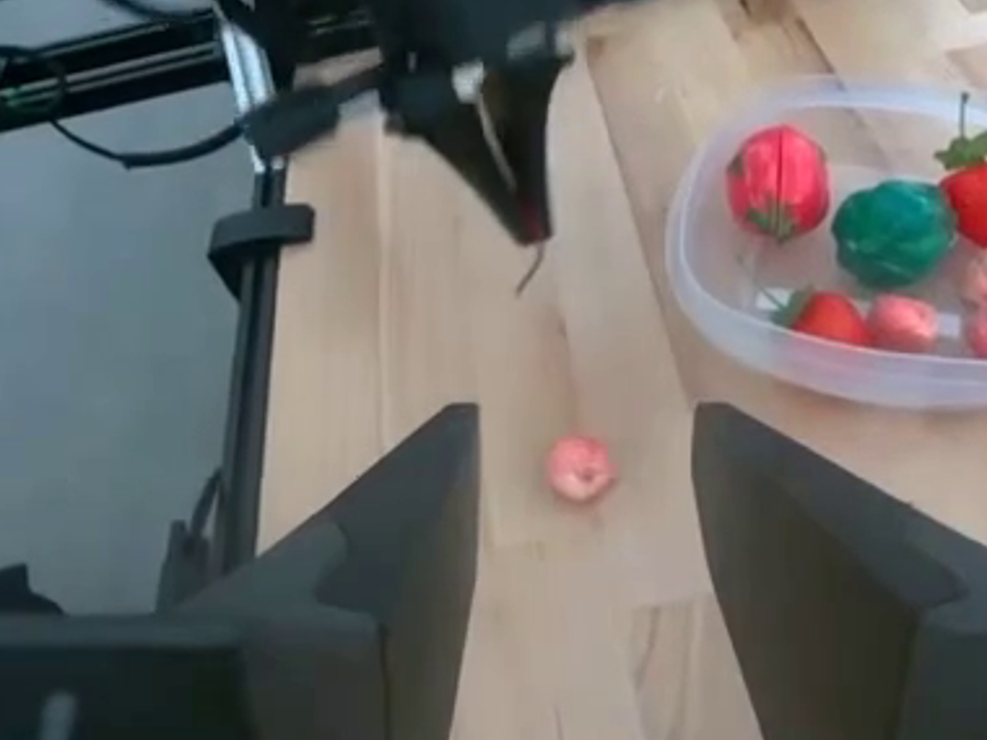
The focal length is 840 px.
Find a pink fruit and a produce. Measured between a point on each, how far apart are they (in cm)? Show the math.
Pink fruit: at (580, 460), depth ≈ 34.7 cm
Produce: at (892, 227), depth ≈ 35.8 cm
Offset in the image plane ≈ 16.6 cm
Depth offset = 35.8 - 34.7 = 1.1 cm
Straight-line distance = √(offset in the image plane² + depth offset²) = √(16.6² + 1.1²) = 16.6 cm
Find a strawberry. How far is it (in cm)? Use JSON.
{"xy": [983, 185], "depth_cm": 37.4}
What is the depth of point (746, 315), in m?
0.396
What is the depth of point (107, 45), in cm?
61.7
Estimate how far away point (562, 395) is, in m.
0.385
